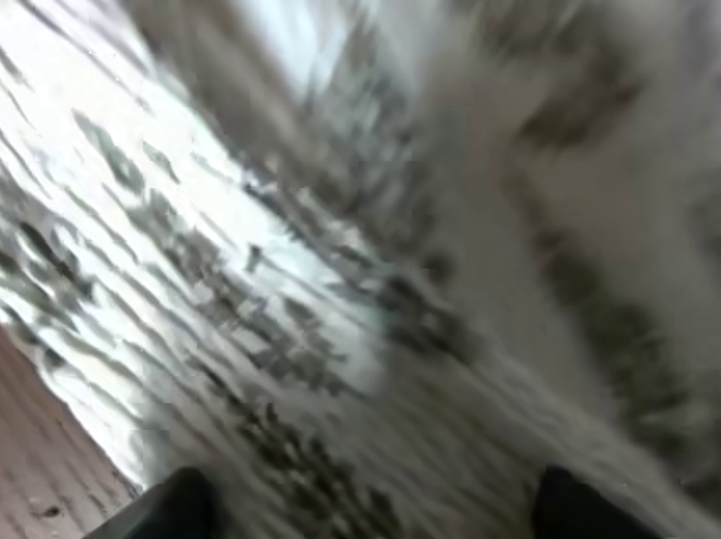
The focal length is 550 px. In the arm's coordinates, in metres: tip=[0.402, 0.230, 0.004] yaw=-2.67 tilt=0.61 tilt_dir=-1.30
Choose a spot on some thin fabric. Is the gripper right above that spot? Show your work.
Thin fabric: at (397, 251)
Where the gripper would land: (350, 488)
Offset right in the picture ≈ 0.008 m
Offset up in the picture ≈ 0.046 m
Picture right, in the arm's axes = (cos(yaw), sin(yaw)) = (cos(-2.67), sin(-2.67)) = (-0.891, -0.454)
Picture up, in the arm's axes = (-sin(yaw), cos(yaw)) = (0.454, -0.891)
Move = offset right * picture right + offset up * picture up = 0.008 * (-0.891, -0.454) + 0.046 * (0.454, -0.891) = (0.014, -0.045) m
Target = tip + move = (0.402, 0.230) + (0.014, -0.045) = (0.416, 0.185) m
Length of the move = sqrt(0.014^2 + (-0.045)^2) = 0.047 m
Lined up (within 0.02 m)? 0.047 >= 0.02, so no
